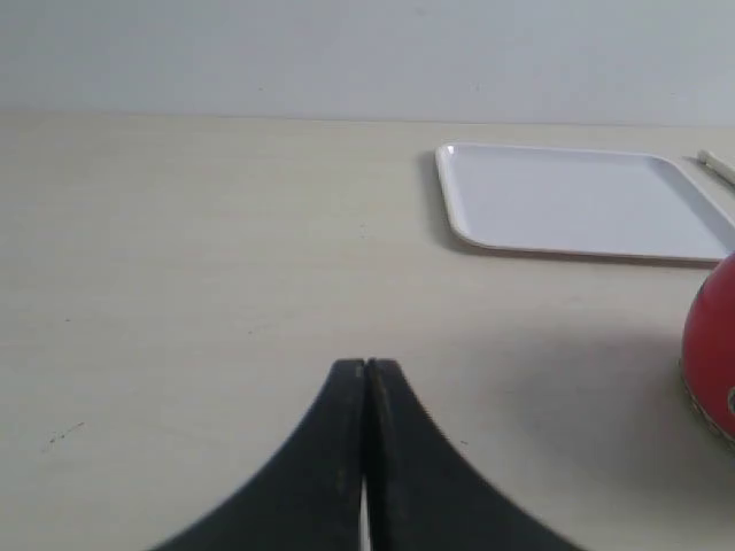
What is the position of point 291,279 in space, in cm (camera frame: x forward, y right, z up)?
(42.2, -5.6, -2.2)

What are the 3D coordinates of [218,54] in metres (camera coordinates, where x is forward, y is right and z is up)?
(0.611, -0.158, 0.210)

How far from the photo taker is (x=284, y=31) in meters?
0.606

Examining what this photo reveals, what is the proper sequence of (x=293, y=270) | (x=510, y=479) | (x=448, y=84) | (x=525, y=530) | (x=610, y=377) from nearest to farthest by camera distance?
1. (x=525, y=530)
2. (x=510, y=479)
3. (x=610, y=377)
4. (x=293, y=270)
5. (x=448, y=84)

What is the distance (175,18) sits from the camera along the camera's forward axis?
23.06 inches

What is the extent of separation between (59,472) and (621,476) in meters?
0.292

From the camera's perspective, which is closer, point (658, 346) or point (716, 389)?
point (716, 389)

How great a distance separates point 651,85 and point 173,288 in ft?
1.994

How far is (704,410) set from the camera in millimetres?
325

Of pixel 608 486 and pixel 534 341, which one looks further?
pixel 534 341

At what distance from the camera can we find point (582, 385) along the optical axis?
0.358 metres

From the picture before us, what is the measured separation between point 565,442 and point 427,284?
0.150m

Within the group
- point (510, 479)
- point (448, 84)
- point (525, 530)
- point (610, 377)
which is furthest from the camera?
point (448, 84)

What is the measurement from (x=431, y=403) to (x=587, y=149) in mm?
407

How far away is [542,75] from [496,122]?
0.240 ft

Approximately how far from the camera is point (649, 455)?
1.047ft

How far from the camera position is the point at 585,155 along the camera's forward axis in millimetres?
619

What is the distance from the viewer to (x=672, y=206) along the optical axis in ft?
1.807

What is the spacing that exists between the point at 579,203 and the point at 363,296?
0.256 meters

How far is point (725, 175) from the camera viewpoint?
617mm

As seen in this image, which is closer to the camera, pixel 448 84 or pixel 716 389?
pixel 716 389

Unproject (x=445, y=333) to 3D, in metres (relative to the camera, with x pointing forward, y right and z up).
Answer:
(0.386, 0.054, -0.057)

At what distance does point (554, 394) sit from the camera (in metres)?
0.349
